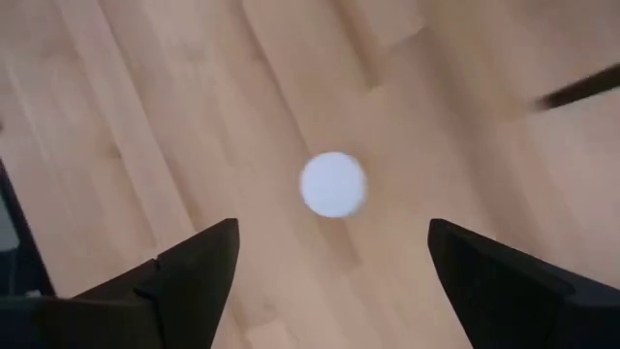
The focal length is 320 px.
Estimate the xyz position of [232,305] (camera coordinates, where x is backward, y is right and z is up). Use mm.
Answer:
(-303, -72, -125)

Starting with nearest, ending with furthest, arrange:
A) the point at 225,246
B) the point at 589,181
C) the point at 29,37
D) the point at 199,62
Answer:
the point at 225,246
the point at 589,181
the point at 199,62
the point at 29,37

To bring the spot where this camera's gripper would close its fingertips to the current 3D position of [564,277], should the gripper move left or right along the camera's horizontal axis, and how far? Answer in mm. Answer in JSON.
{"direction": "right", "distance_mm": 43}

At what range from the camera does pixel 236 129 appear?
11.53 inches

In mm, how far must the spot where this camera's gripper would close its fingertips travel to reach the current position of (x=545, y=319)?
61

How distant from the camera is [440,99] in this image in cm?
25.4

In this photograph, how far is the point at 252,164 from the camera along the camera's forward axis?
291 millimetres

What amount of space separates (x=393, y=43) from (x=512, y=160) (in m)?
0.133

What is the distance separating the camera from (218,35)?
0.291 m

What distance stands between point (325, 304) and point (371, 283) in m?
0.046

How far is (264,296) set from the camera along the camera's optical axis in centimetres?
29.6

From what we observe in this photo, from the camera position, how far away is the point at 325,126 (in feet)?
0.902

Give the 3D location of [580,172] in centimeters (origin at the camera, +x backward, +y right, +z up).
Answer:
(-23.5, 20.6, 0.3)

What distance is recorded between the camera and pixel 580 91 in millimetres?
232

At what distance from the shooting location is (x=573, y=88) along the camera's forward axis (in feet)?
0.763

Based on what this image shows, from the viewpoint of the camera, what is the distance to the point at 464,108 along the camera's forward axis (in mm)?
250

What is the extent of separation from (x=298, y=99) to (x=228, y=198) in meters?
0.113

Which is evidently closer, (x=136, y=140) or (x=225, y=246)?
(x=225, y=246)

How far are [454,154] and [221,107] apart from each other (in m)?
0.209

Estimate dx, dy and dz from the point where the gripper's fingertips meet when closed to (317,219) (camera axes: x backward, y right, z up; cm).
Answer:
(-17.2, -0.2, -2.0)

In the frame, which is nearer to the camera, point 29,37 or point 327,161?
point 327,161

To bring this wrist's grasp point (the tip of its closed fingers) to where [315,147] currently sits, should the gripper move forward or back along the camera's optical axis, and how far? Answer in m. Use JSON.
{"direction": "forward", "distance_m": 0.169}

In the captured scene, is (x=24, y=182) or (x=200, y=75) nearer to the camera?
(x=200, y=75)

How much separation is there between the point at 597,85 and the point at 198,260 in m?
0.298

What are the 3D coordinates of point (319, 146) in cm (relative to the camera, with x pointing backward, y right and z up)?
(-27.7, 1.0, 2.6)

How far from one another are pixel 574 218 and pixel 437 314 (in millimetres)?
129

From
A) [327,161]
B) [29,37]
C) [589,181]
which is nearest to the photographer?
[327,161]
